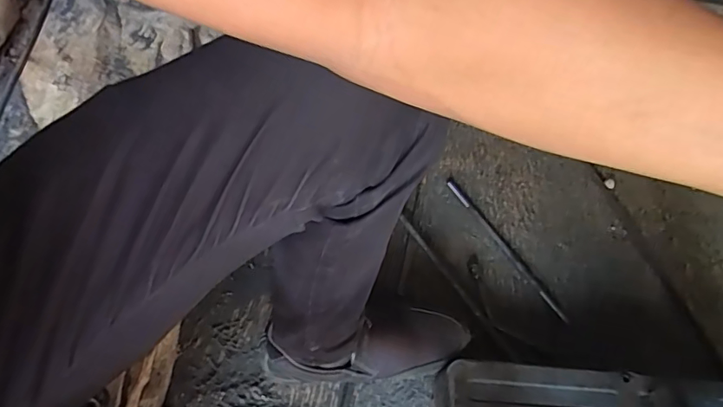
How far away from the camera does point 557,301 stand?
2.451 feet

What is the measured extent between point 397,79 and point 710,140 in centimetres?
12.9

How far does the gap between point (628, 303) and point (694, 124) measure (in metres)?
0.65

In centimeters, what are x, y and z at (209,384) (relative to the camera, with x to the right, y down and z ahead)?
(-19.6, 23.4, 64.6)

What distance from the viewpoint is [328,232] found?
354 mm

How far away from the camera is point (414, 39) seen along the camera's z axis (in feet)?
0.67

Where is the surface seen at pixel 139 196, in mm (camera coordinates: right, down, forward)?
(-126, -4, 284)

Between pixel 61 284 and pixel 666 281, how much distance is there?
825mm

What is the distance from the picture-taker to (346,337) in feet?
1.80

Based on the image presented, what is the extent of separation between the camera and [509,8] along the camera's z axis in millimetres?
191

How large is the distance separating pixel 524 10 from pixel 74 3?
3.907 feet

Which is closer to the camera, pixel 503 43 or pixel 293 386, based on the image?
pixel 503 43

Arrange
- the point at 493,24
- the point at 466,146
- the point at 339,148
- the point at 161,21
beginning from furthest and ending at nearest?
1. the point at 161,21
2. the point at 466,146
3. the point at 339,148
4. the point at 493,24

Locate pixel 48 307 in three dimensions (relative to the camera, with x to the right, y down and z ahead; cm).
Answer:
(-18.3, 6.1, 29.4)

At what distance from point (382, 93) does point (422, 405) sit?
52.4 centimetres

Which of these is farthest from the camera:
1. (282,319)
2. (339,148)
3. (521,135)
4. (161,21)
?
(161,21)

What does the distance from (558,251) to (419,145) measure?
1.905ft

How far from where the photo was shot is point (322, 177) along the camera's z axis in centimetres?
28.0

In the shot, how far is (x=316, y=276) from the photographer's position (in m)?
0.41

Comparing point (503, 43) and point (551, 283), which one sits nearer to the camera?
point (503, 43)

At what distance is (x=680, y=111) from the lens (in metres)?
0.20

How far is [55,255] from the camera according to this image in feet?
0.97

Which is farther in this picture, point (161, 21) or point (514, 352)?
point (161, 21)
